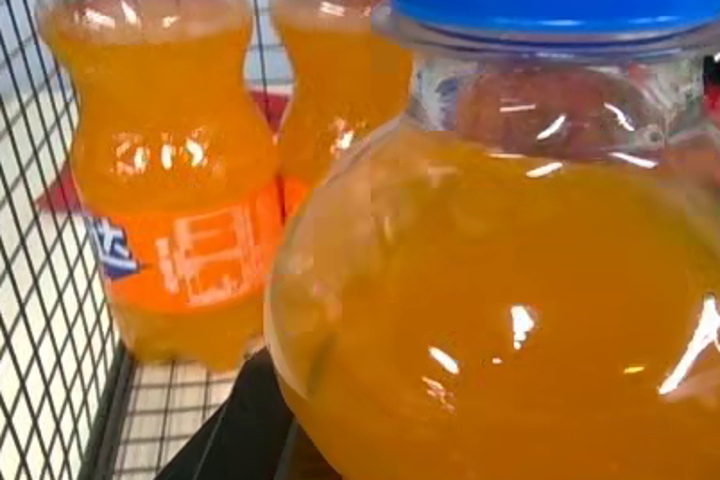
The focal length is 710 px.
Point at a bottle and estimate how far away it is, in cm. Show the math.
Pixel: (147, 22)
Opposite edges: (79, 121), (243, 84)
Size in pixels = √((243 - 79)² + (121 - 84)²) = 168 px
Actual size ≈ 5.2 cm
Depth = focal length · actual size / size in pixels = 710 · 5.2 / 168 = 22.0 cm
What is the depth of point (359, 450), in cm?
6.3
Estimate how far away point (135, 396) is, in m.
0.250
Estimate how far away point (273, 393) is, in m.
0.074
